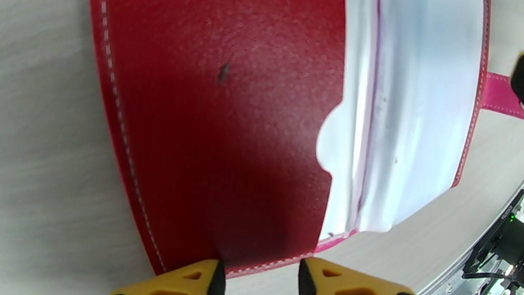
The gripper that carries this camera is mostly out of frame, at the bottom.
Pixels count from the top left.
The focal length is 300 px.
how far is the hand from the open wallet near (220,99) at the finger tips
It measures 62 mm.
